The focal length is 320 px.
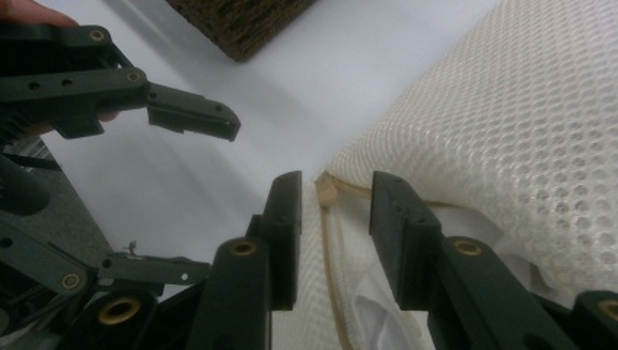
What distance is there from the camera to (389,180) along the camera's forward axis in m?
0.10

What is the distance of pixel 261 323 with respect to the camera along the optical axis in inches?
1.87

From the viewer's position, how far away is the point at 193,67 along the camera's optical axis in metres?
0.24

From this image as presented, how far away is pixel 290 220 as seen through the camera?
7.4 cm

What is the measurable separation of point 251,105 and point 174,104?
8.3cm

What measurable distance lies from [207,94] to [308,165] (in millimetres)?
98

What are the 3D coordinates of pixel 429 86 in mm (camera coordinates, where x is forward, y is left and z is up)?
(187, -72, 52)

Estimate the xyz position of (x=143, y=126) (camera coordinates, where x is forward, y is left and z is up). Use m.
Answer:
(0.242, 0.127, 0.037)

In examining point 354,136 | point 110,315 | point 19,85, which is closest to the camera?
point 110,315

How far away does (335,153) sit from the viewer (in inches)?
7.82

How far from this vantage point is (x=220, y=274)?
58 millimetres

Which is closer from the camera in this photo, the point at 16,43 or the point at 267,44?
the point at 16,43

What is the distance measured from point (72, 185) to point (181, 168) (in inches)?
3.72

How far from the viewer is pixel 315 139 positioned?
0.672 ft

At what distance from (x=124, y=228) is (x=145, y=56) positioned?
0.14 metres

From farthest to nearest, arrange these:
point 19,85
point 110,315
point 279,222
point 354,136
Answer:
1. point 354,136
2. point 19,85
3. point 279,222
4. point 110,315

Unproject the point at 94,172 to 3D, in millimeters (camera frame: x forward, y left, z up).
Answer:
(239, 163, 1)

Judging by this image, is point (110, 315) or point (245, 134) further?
point (245, 134)

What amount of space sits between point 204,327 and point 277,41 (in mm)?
223

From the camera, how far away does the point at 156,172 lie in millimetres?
226

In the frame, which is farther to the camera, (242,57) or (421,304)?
(242,57)

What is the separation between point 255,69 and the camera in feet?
0.76

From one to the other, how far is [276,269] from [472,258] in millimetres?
42
